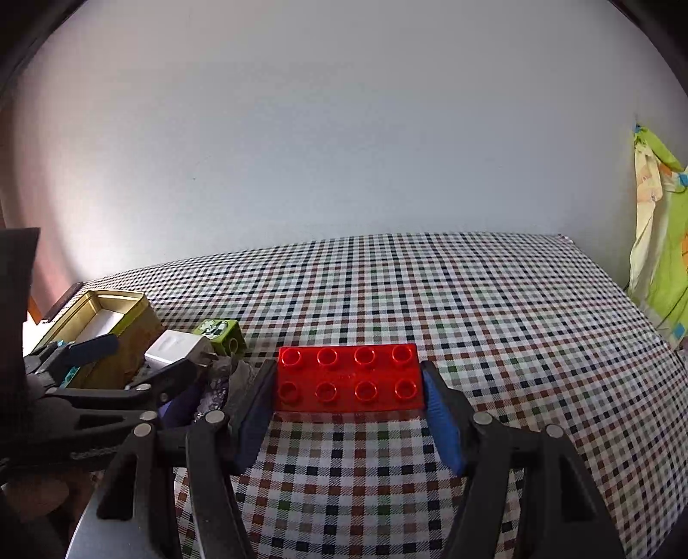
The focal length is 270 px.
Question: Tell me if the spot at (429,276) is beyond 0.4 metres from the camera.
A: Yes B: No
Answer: B

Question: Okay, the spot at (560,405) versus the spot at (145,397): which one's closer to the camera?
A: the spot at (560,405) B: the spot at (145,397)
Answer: B

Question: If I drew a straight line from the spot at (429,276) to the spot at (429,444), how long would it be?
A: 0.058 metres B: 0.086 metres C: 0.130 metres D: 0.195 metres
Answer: D

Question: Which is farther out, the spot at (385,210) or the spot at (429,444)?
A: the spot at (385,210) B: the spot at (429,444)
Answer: A

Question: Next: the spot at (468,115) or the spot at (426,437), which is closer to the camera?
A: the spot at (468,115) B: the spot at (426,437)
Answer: B

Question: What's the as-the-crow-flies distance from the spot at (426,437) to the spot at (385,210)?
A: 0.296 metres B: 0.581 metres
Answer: A

